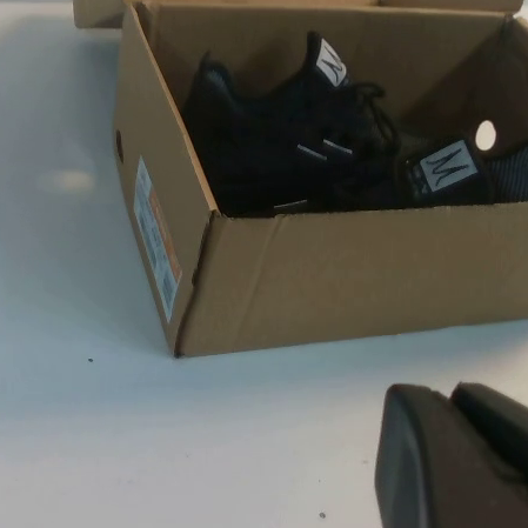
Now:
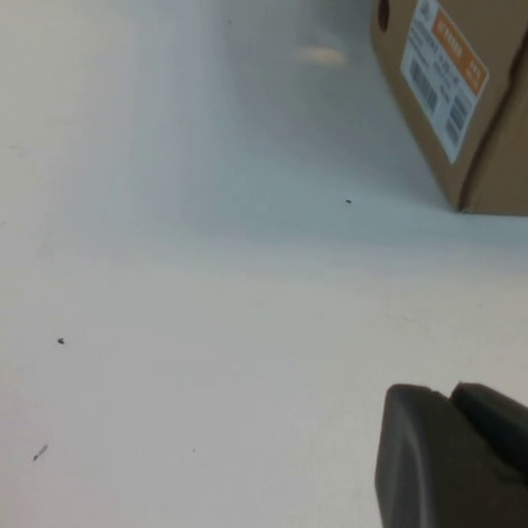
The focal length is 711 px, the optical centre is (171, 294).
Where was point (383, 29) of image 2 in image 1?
[121, 160]
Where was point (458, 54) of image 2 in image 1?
[164, 237]
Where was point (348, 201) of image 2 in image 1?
[91, 358]
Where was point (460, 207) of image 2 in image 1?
[176, 355]
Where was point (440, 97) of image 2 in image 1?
[157, 260]
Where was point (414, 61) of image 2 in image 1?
[141, 214]
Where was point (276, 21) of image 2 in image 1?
[32, 137]
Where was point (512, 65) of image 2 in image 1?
[192, 278]
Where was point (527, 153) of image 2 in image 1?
[217, 323]
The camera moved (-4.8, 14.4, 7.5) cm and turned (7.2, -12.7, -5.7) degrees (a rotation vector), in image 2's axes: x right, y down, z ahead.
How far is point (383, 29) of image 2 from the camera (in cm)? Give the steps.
Same point in image 1: (121, 160)
Lens distortion: small
With the camera's turn undone = (121, 160) rotated by (-7.2, 12.7, 5.7) degrees = (288, 254)
Parallax in y = 254 - 29 = 225 px
Pixels from centre = 254 - 294 = -40 px
Depth = (focal length * move down - pixels from centre * move ahead) / parallax = (711 * 14.4 - (-40) * 7.5) / 225 = (10238.4 - (-300)) / 225 = 10538.4 / 225 = 46.8 cm
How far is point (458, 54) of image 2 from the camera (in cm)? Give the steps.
Same point in image 1: (164, 237)
Lens distortion: small
With the camera's turn undone = (164, 237) rotated by (-7.2, 12.7, 5.7) degrees = (325, 334)
Parallax in y = 334 - 54 = 280 px
Pixels from centre = 334 - 294 = 40 px
Depth = (focal length * move down - pixels from centre * move ahead) / parallax = (711 * 14.4 - 40 * 7.5) / 280 = (10238.4 - 300) / 280 = 9938.4 / 280 = 35.5 cm
